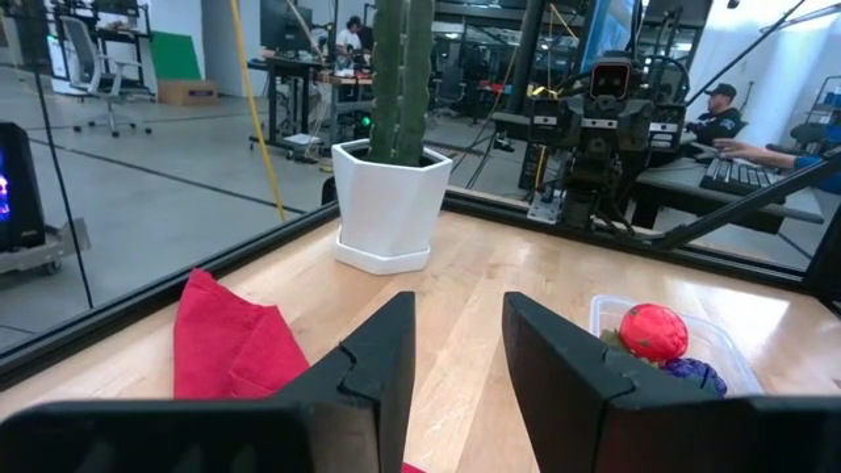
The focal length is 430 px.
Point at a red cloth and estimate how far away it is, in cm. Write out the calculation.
Pixel: (241, 359)
Endpoints: (174, 334), (292, 334)
Size in the image = 292 − 174 = 118 px
True size ≈ 9.2 cm
Depth = focal length × true size ÷ size in the image = 430 × 9.2 ÷ 118 = 33.5 cm
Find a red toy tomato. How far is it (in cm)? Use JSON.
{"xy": [652, 329], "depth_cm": 36.3}
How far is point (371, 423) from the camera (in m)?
0.06
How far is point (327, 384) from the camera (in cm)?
6.2
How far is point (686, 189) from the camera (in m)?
1.03
